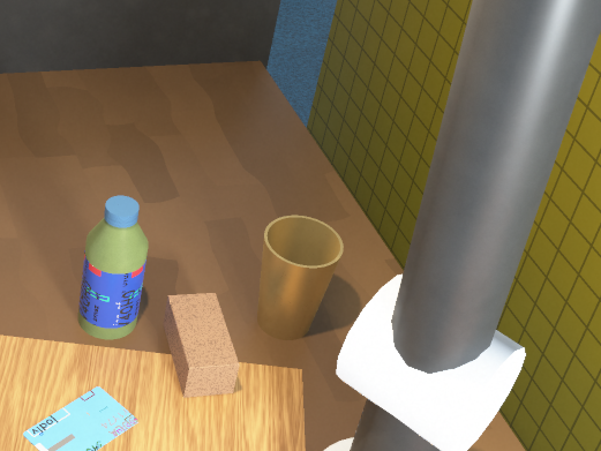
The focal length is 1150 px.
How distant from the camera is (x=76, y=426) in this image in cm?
100.6

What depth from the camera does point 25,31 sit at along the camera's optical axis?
4.525ft

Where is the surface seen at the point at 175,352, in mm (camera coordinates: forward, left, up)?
(1077, 116, -118)

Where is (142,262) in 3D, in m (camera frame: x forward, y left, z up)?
(1.054, 0.144, -0.034)

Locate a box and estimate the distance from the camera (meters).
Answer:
[200,345], 1.056 meters

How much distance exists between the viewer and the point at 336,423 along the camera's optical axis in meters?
1.068

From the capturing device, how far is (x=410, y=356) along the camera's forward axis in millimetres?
825

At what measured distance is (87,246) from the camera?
1045mm

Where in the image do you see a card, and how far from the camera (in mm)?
(80, 428), 1005 mm

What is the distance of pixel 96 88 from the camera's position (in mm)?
1419

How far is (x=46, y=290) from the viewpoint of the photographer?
113.0cm

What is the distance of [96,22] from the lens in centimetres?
140.9
